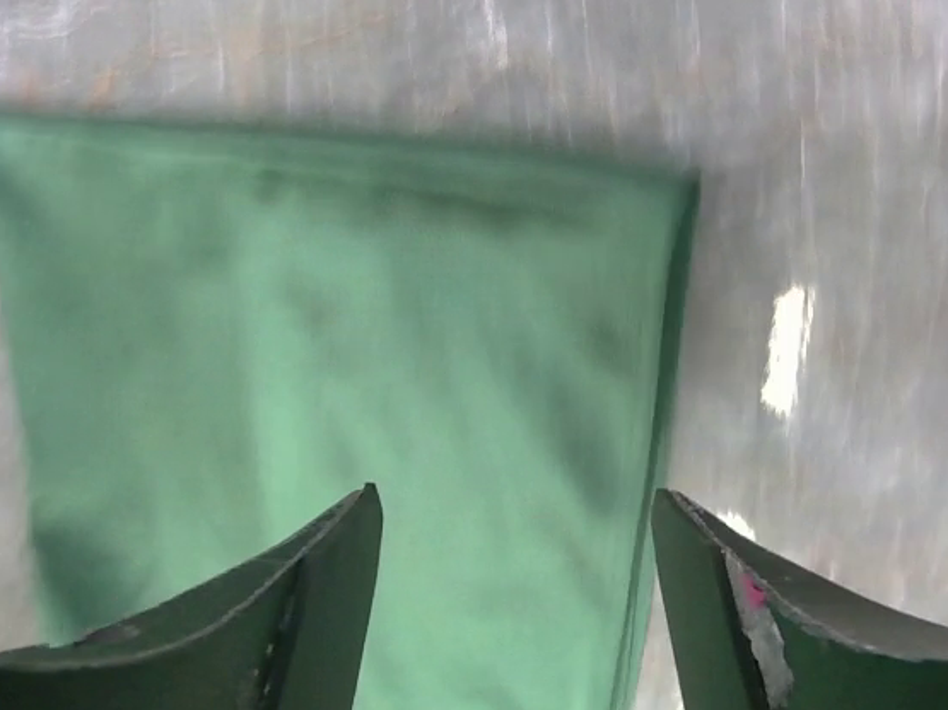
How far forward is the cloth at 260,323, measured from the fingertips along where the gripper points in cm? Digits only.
9.4
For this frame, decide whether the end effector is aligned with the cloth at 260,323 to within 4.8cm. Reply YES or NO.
NO
